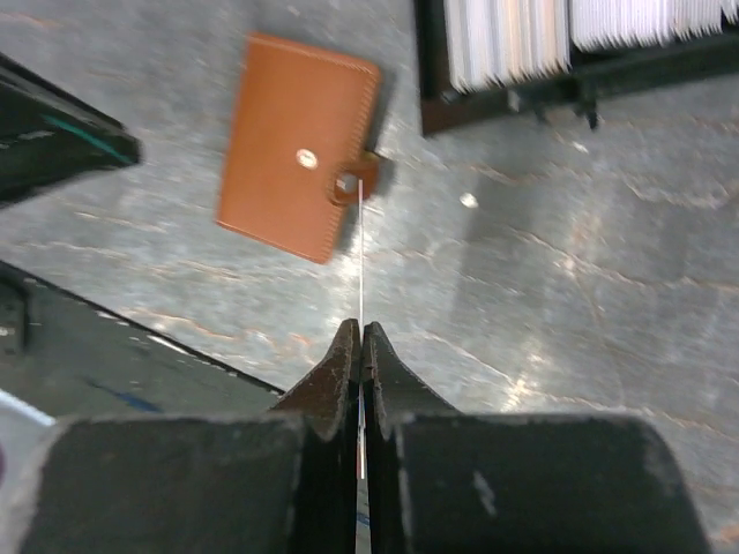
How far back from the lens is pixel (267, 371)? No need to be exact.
30 centimetres
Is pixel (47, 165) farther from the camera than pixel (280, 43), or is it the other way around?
pixel (280, 43)
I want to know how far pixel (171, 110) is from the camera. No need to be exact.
27 centimetres
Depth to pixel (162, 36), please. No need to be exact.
27 centimetres
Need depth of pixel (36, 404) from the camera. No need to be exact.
38 centimetres
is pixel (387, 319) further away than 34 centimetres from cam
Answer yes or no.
no
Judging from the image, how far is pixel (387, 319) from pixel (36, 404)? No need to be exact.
33 centimetres
